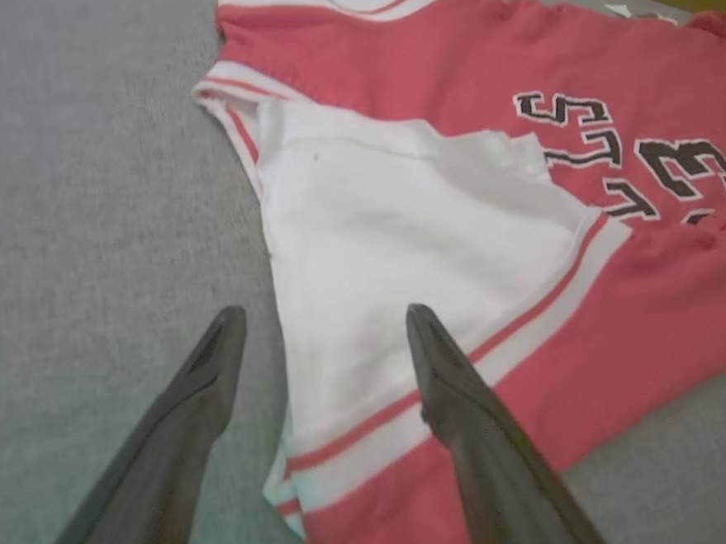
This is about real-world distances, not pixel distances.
direct distance the spot at [217, 201]–the spot at [43, 44] = 11 cm
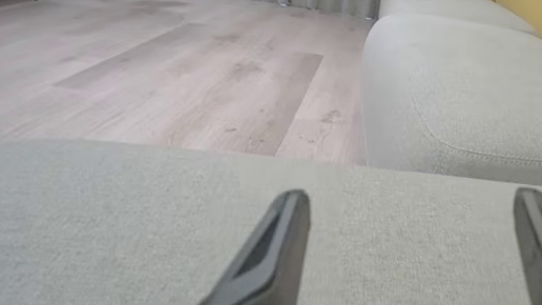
direct distance the spot at [371, 261]–the spot at [456, 268] = 5 cm
